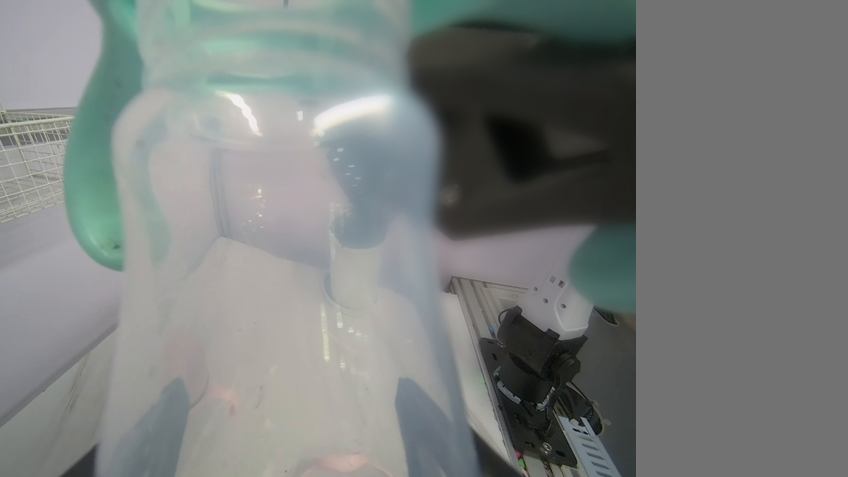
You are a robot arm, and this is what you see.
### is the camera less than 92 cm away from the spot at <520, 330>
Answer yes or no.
Yes

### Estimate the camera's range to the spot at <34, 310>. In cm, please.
~40.9 cm

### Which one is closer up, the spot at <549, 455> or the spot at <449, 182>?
The spot at <449, 182>

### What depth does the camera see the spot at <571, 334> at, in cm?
~37.7 cm

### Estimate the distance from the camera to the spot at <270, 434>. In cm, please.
~6.6 cm

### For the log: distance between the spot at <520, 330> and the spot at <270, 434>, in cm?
~46.8 cm

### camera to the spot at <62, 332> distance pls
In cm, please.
~45.7 cm

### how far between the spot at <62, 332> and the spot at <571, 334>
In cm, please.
~80.2 cm

